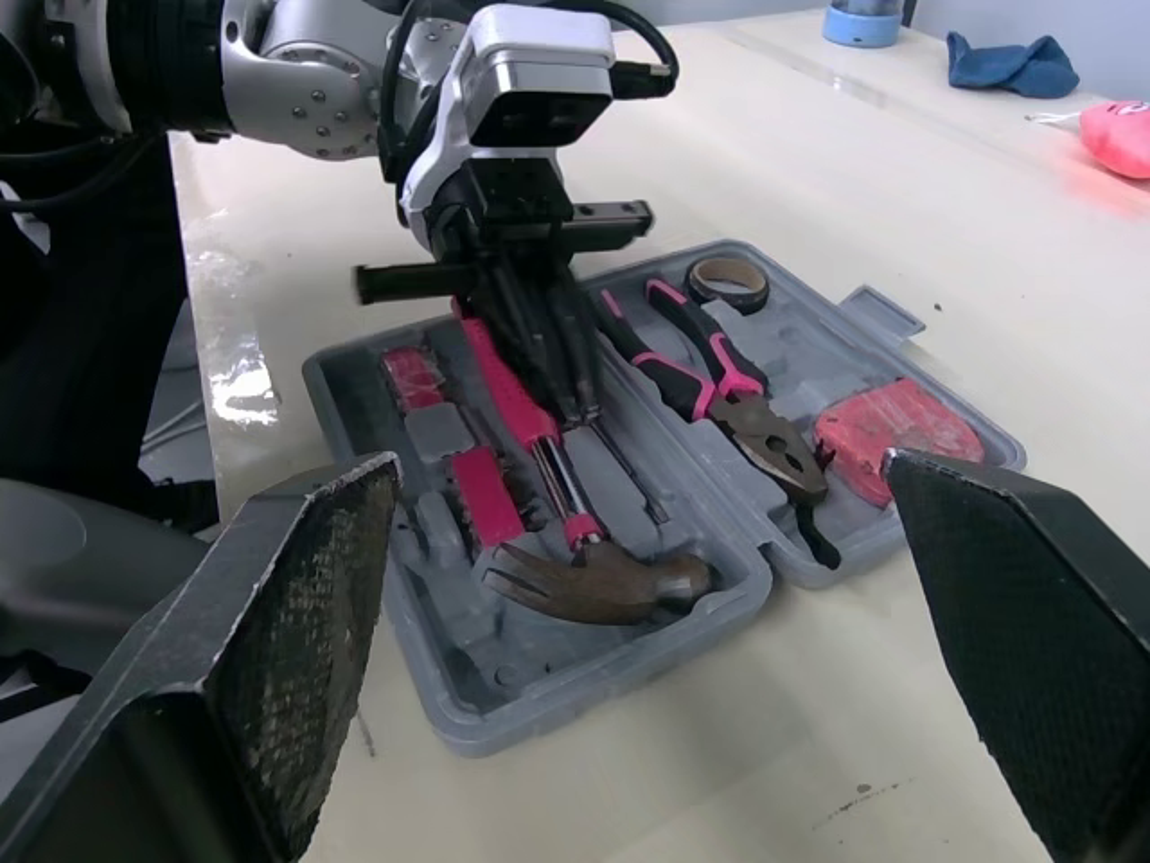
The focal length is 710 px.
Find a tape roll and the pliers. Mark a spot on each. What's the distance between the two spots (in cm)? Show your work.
Tape roll: at (728, 279), depth ≈ 36.7 cm
Pliers: at (721, 387), depth ≈ 30.1 cm
Gap in the image plane ≈ 6.3 cm
Depth gap = 36.7 − 30.1 = 6.6 cm
Total distance = √(gap in the image plane² + depth gap²) = √(6.3² + 6.6²) = 9.1 cm
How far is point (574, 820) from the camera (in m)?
0.193
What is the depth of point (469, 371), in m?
0.319
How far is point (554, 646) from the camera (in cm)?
22.3
